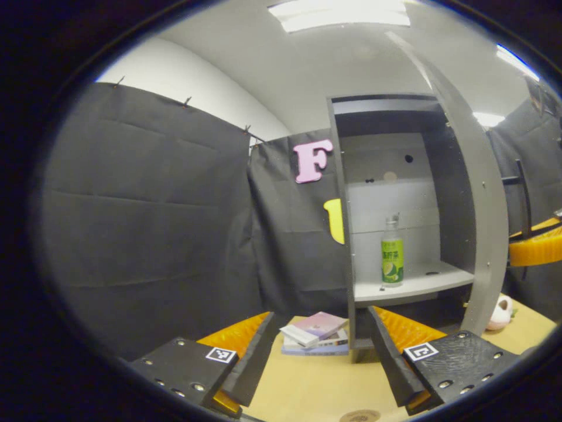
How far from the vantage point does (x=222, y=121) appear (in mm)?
1209

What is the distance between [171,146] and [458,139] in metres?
1.246

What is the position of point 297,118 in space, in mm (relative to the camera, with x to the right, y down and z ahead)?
(215, -1822, 2894)

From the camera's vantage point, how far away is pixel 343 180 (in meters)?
0.451

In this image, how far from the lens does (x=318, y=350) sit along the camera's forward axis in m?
0.519

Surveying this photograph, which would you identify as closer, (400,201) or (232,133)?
(400,201)

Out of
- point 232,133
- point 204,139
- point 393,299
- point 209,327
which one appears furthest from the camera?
point 232,133

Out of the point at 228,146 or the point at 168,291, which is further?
the point at 228,146

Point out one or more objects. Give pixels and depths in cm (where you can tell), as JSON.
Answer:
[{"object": "grey cabinet", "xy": [348, 205]}, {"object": "round coaster", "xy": [360, 415]}, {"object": "door", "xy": [488, 203]}, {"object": "pink-and-white plush toy", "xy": [501, 312]}, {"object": "green label", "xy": [391, 257], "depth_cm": 43.8}]

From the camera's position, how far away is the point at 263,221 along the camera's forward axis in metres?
1.231

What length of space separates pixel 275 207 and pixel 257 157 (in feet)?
1.676

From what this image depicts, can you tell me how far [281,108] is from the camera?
2.599 metres

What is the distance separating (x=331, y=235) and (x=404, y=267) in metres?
0.521

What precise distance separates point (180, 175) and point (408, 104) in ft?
3.554

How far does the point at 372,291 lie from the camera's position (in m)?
0.438

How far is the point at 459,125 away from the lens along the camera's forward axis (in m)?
0.278

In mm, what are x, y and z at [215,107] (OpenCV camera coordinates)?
(-714, -1158, 1537)

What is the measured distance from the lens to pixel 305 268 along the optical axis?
42.35 inches
